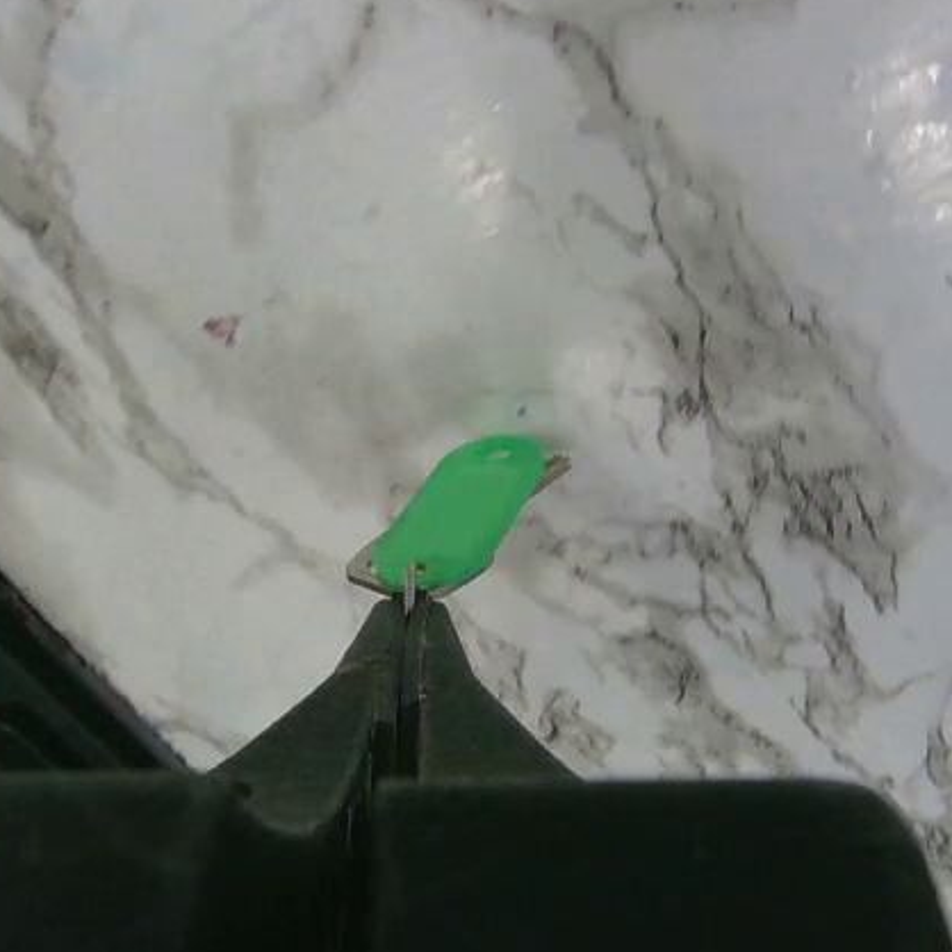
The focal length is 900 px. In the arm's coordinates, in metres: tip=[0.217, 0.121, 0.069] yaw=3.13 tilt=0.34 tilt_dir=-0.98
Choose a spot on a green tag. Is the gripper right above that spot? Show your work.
Green tag: at (452, 527)
Going straight down, the gripper lands at: (467, 456)
Gap right in the image ~ 0.003 m
Gap up in the image ~ 0.008 m, ignoring height (the point only appears below the landing spot because of the viewpoint)
Image right, in the arm's axes = (cos(yaw), sin(yaw)) = (cos(3.13), sin(3.13)) = (-1.000, 0.012)
Image up, in the arm's axes = (-sin(yaw), cos(yaw)) = (-0.012, -1.000)
Move = gap right * image right + gap up * image up = 0.003 * (-1.000, 0.012) + 0.008 * (-0.012, -1.000) = (-0.003, -0.008) m
Target = tip + move = (0.217, 0.121) + (-0.003, -0.008) = (0.214, 0.113) m
Distance to move = sqrt((-0.003)**2 + (-0.008)**2) = 0.009 m
Lined up (within 0.02 m)? 0.009 < 0.02, so yes
